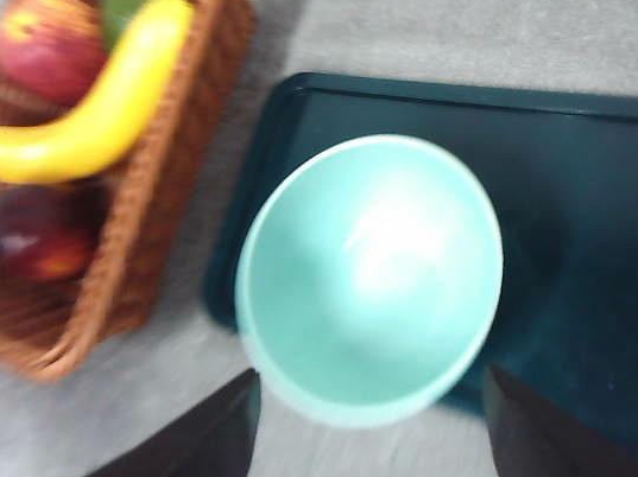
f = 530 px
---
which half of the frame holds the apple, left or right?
Left.

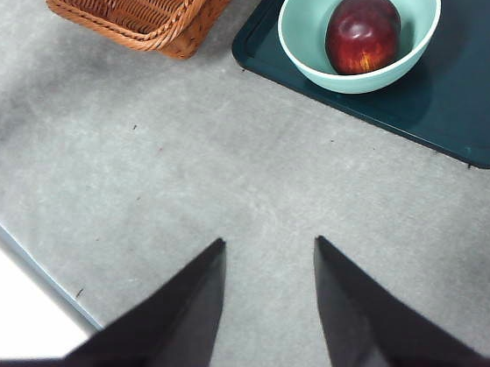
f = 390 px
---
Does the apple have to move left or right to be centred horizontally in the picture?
Left.

